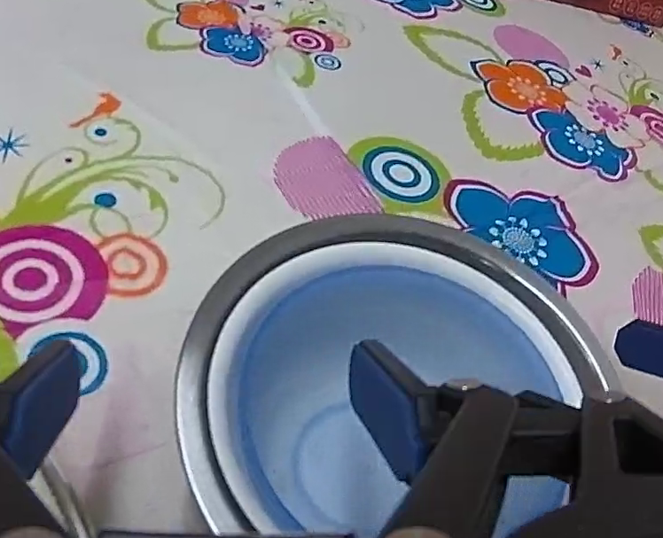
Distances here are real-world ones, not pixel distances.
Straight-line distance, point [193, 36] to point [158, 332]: 19.5 centimeters.
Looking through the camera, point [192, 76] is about 32.4 centimeters away.
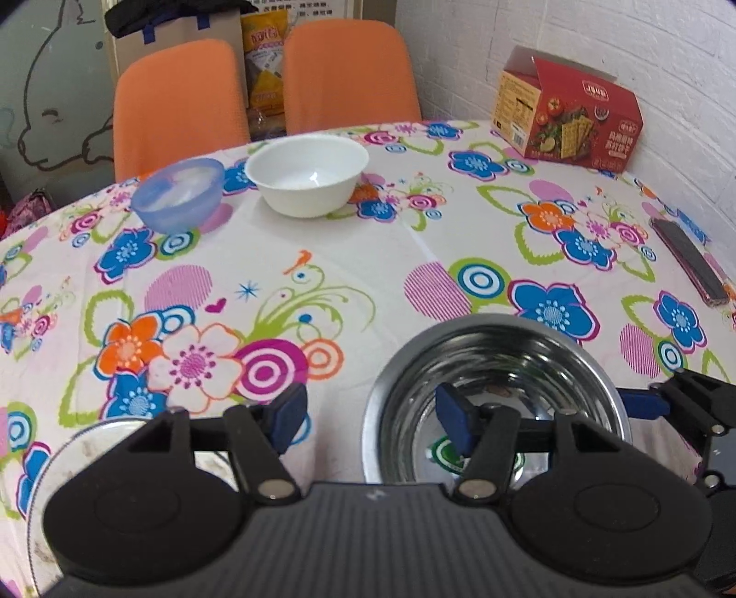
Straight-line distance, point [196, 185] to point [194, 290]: 14.2 centimeters.
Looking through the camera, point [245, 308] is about 23.8 centimeters away.
